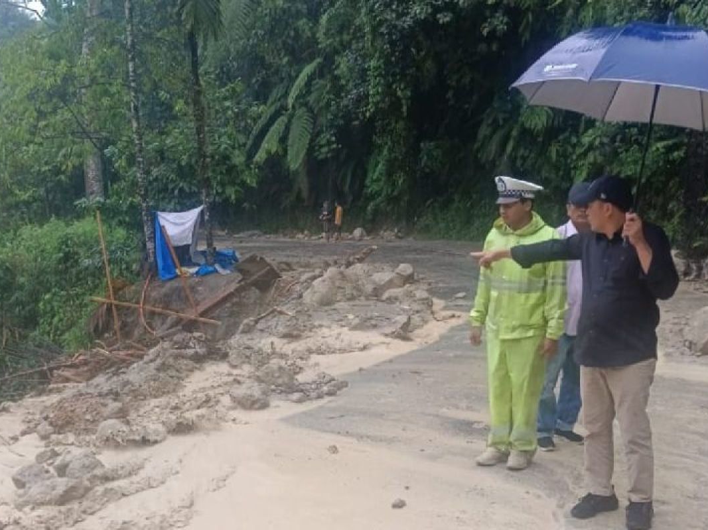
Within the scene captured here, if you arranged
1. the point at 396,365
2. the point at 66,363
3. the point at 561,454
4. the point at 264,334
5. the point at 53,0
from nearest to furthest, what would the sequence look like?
the point at 561,454
the point at 396,365
the point at 264,334
the point at 66,363
the point at 53,0

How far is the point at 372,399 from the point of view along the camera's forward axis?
7.10m

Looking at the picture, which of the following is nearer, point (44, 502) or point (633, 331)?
point (633, 331)

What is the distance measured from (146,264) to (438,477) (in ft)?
35.4

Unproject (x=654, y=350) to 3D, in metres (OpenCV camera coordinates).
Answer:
(1.41, 0.40, 4.02)

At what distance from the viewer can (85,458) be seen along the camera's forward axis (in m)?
5.83

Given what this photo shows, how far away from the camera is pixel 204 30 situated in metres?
14.4

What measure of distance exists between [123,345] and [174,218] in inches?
120

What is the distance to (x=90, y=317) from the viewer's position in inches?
593

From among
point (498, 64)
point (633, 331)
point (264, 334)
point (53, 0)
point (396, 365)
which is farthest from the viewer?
point (498, 64)

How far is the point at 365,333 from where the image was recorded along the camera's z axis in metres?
9.49

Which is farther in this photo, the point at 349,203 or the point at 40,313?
the point at 349,203

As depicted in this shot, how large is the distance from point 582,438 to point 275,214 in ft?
85.9

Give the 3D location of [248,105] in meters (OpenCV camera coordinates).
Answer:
(-2.33, -3.53, 19.09)

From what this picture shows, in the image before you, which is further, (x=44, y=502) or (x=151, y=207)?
(x=151, y=207)

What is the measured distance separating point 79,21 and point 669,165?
11.0 meters

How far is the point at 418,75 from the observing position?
69.6 feet

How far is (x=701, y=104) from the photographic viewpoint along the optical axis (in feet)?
15.7

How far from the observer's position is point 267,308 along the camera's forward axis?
41.0ft

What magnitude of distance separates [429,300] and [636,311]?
7187mm

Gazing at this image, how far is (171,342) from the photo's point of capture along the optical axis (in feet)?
33.6

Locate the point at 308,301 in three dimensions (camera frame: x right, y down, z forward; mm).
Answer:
(-595, 470, 11215)

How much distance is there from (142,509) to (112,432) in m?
1.31
